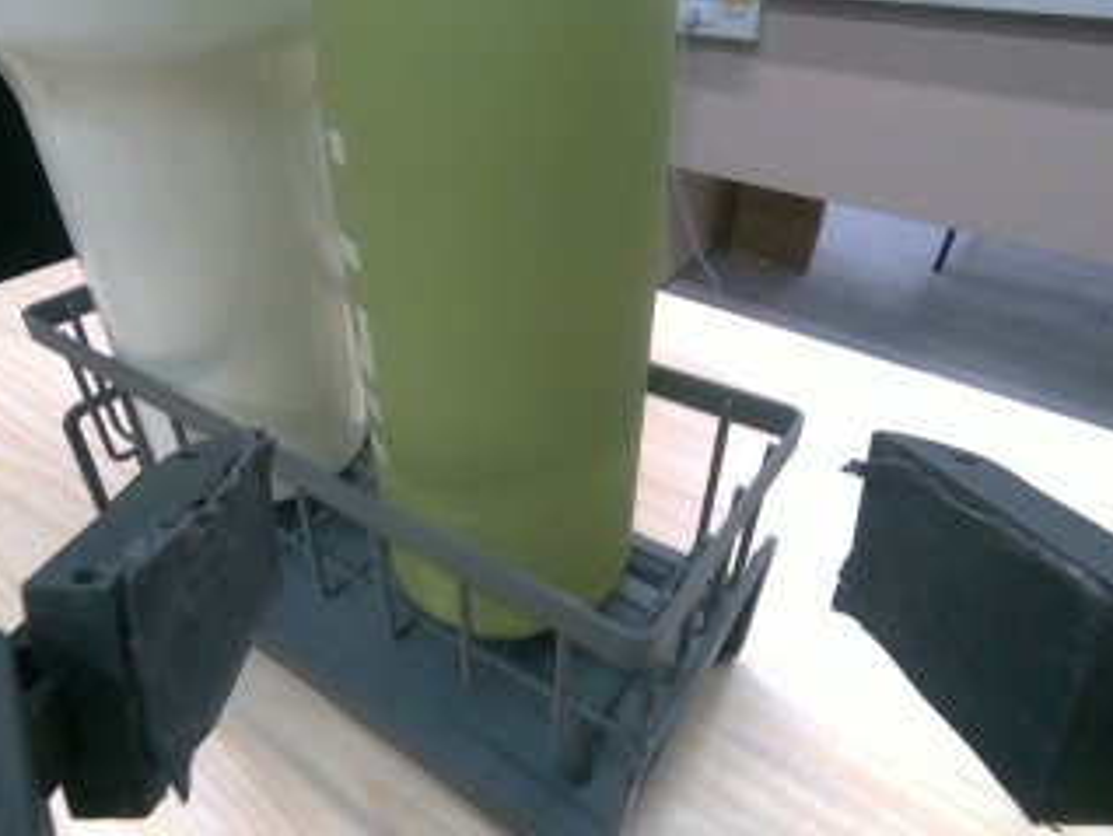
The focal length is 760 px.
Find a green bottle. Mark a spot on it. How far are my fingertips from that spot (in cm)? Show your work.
Where the fingertips would meet: pixel (552, 460), depth ≈ 11.2 cm
Green bottle: pixel (502, 92), depth ≈ 12.0 cm
Forward = object depth - fingertip depth = 12.0 - 11.2 = 0.8 cm
Right of the fingertips ≈ -0.7 cm
Down from the fingertips ≈ -5.8 cm
Straight-line distance = sqrt(forward^2 + right^2 + down^2) = sqrt(0.8^2 + (-0.7)^2 + (-5.8)^2) = 5.9 cm
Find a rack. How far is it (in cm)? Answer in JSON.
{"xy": [537, 718], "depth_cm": 21.8}
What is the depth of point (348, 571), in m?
0.261
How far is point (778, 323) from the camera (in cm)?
187.1
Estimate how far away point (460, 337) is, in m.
0.147
